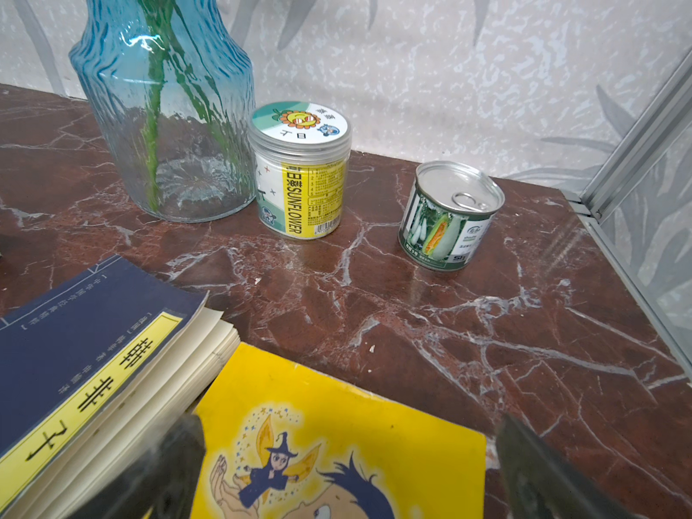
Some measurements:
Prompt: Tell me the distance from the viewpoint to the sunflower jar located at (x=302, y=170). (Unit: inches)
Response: The range from the camera to the sunflower jar located at (x=302, y=170) is 8.9 inches.

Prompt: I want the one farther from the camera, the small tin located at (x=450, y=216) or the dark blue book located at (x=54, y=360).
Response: Between the small tin located at (x=450, y=216) and the dark blue book located at (x=54, y=360), the greater distance from the camera belongs to the small tin.

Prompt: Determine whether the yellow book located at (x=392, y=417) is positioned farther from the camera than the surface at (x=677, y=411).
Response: No

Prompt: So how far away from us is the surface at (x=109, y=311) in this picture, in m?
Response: From the viewpoint of this photo, the surface at (x=109, y=311) is 0.189 metres away.

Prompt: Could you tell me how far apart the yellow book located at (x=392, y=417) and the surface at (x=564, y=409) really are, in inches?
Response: The Euclidean distance from the yellow book located at (x=392, y=417) to the surface at (x=564, y=409) measures 4.9 inches.

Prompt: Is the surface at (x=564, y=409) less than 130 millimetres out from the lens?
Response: No

